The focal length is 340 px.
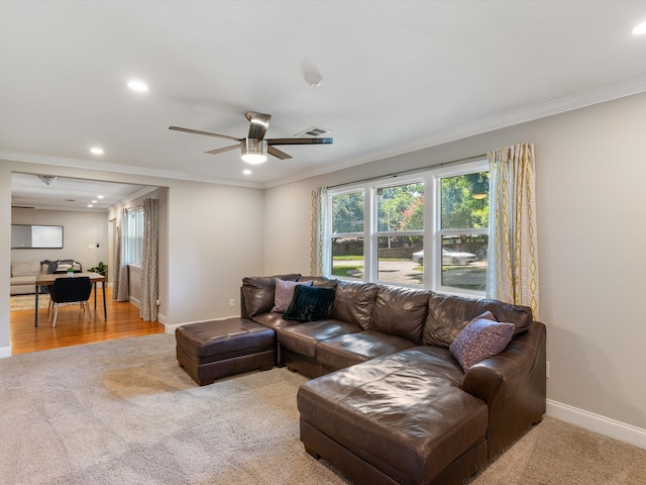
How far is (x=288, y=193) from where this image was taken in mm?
5805

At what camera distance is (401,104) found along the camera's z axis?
110 inches

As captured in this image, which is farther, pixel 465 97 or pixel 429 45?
pixel 465 97

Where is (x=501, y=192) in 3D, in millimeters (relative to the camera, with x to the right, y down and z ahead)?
(1571, -441, 2986)

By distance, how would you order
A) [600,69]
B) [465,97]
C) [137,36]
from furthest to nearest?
[465,97] → [600,69] → [137,36]

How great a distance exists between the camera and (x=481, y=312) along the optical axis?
2.81 m

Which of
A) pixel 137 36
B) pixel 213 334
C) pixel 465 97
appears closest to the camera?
pixel 137 36

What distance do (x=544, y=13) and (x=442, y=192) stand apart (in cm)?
211

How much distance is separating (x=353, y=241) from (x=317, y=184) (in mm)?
1116

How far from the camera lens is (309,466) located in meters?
2.09

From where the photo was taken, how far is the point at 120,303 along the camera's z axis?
7629 millimetres

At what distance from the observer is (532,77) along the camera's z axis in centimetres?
231

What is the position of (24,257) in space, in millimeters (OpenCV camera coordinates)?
(-8328, 409, 9453)

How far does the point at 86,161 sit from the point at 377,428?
193 inches

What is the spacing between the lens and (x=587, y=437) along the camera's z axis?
2445 millimetres

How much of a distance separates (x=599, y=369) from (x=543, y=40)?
2316 millimetres

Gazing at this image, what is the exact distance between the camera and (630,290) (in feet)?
7.86

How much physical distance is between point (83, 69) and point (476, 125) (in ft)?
10.3

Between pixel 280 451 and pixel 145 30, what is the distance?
2.62m

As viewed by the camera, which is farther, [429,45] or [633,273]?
[633,273]

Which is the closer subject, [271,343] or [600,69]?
[600,69]

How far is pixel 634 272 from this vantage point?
93.7 inches

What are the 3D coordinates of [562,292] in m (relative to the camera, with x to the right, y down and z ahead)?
(1.92, 0.40, 2.71)
